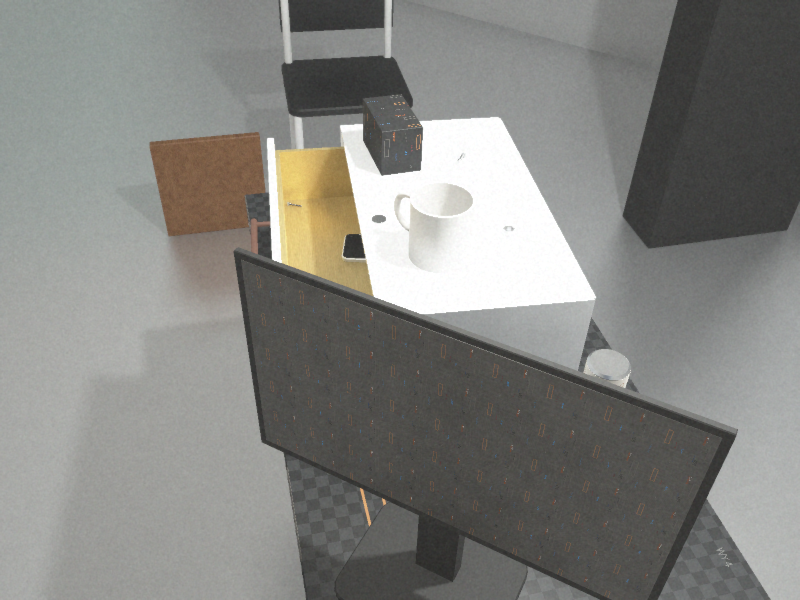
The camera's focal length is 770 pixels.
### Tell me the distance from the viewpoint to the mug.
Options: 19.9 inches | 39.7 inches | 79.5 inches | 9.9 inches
39.7 inches

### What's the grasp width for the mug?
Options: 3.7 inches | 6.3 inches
3.7 inches

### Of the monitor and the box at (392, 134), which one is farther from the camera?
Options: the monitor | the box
the box

